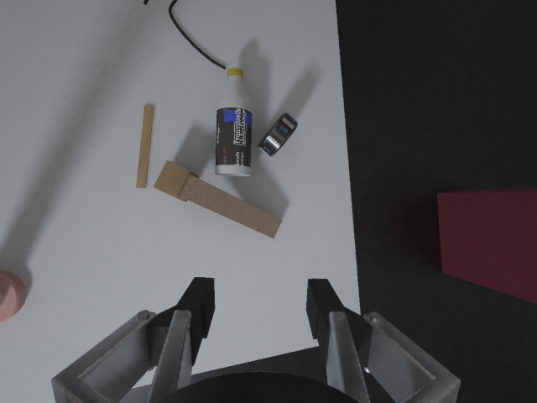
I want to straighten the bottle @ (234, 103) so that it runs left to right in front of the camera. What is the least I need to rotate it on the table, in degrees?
88
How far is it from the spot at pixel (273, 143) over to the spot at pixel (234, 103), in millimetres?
98
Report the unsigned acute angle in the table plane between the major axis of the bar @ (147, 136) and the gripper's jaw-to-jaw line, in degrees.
85
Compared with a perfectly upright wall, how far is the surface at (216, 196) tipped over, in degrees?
74
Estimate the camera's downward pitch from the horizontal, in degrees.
78
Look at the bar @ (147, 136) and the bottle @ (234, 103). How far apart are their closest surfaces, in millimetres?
118
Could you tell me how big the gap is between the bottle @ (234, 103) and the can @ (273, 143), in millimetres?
13
